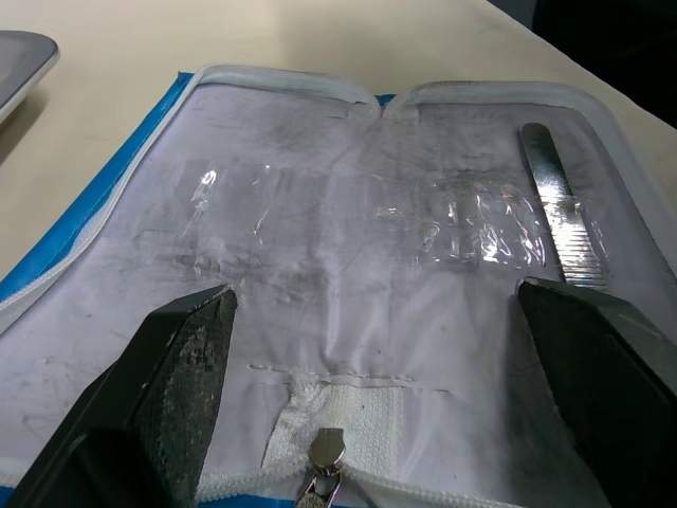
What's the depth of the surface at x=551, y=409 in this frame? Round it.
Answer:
~0.08 m
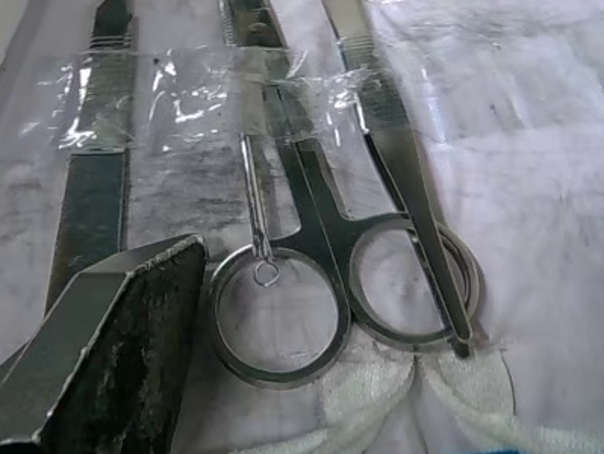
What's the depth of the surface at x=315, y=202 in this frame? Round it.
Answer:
~0.11 m
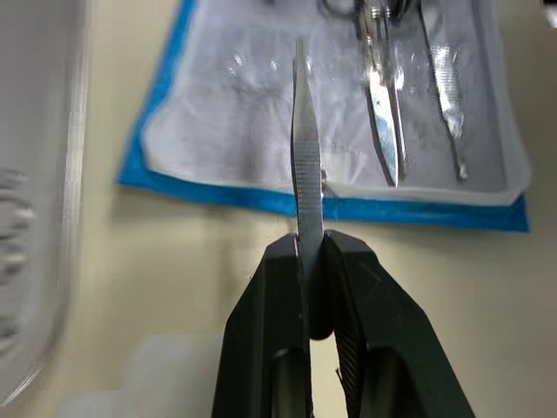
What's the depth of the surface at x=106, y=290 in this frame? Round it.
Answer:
~0.14 m
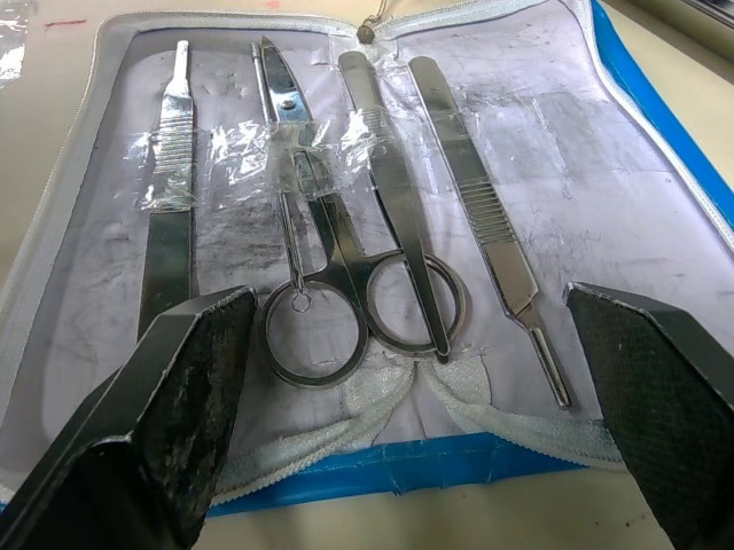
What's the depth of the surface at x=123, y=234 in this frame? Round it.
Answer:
~0.11 m
